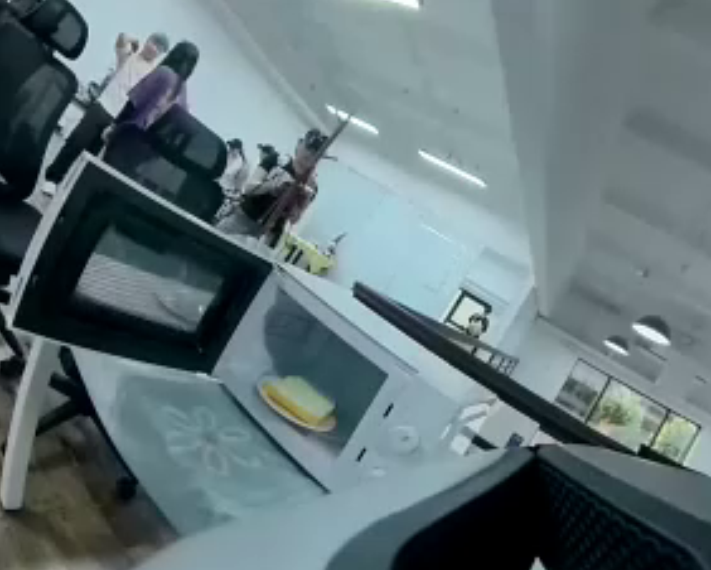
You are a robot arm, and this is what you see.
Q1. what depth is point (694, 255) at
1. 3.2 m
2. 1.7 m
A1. 1

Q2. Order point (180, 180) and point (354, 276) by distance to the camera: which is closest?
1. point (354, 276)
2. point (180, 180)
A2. 2

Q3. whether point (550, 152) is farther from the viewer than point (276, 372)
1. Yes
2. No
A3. 1

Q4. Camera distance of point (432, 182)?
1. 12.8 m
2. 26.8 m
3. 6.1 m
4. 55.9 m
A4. 3

